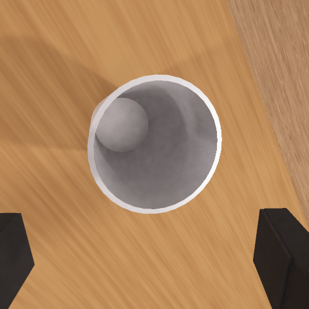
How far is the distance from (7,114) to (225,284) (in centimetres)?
31.5

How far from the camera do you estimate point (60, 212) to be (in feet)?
0.825

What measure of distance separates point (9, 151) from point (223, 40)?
22.4 cm

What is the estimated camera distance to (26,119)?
225mm

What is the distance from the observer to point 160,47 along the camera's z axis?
0.246 meters

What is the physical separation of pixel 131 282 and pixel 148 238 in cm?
5.4

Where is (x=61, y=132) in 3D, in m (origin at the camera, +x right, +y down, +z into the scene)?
(-0.080, -0.019, 0.236)

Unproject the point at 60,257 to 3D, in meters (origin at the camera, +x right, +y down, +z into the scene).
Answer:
(-0.090, 0.099, 0.261)

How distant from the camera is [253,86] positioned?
0.943 feet

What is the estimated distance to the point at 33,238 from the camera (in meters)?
0.249

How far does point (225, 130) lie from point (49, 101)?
177mm

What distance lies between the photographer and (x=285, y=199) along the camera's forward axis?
34.2cm

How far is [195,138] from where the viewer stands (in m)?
0.184

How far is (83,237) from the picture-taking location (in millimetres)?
264

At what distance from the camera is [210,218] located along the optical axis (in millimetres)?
309

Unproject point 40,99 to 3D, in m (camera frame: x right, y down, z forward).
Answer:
(-0.093, -0.045, 0.225)
